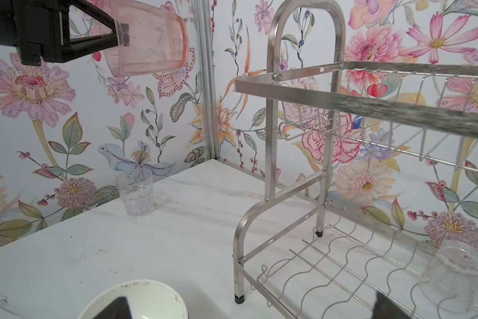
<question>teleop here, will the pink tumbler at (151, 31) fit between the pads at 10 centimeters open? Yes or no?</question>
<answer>yes</answer>
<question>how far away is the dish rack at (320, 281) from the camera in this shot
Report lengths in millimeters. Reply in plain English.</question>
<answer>From the viewpoint of this photo, the dish rack at (320, 281) is 441 millimeters away.</answer>
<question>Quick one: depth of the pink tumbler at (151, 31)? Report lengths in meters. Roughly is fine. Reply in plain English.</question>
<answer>The range from the camera to the pink tumbler at (151, 31) is 0.26 meters.</answer>
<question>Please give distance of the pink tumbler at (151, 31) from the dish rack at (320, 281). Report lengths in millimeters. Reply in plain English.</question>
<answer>The actual distance between the pink tumbler at (151, 31) and the dish rack at (320, 281) is close to 436 millimeters.</answer>
